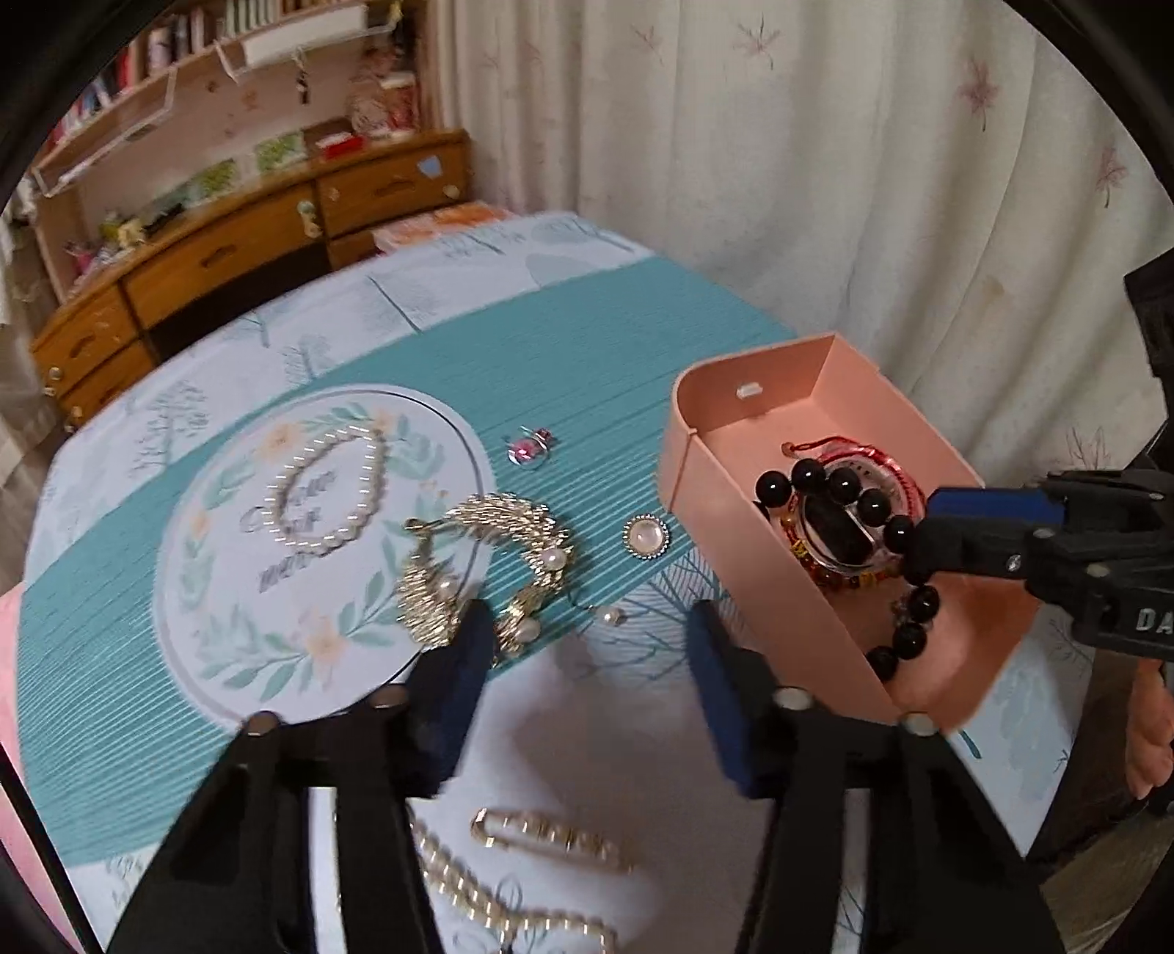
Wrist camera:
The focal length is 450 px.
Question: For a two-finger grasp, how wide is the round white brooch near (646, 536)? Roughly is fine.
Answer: 2 cm

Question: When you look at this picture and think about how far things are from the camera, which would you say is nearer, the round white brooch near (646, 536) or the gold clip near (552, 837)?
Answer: the gold clip

